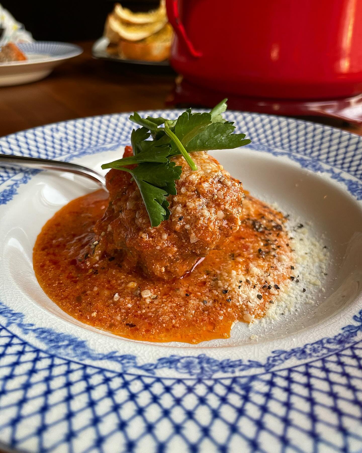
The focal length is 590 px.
the meatball near (x=184, y=224) depth (cm) = 23.3
front-most of the green garnish near (x=172, y=145), the spot at pixel (x=335, y=87) = green garnish near (x=172, y=145)
depth to the spot at pixel (x=184, y=366) (cm) = 19.7
the spot at pixel (x=202, y=219) depth from viewpoint (cm) = 23.2
dist the meatball near (x=184, y=224) to the green garnish near (x=172, y=145) (cm) = 3.2
the spot at pixel (x=340, y=230) distance to camera (cm) = 27.8
true distance the spot at pixel (x=340, y=230) to the spot at pixel (x=184, y=366) (cm) = 11.8
